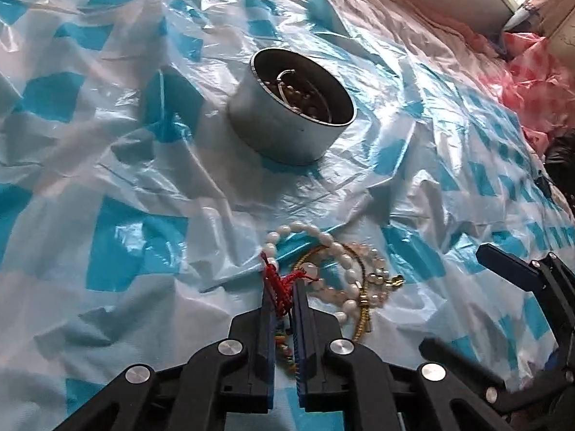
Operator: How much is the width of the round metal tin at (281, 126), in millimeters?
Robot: 86 mm
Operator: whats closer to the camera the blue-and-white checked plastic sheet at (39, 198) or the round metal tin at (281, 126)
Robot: The blue-and-white checked plastic sheet
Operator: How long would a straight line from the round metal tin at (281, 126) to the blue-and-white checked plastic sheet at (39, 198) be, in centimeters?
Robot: 16.7 cm
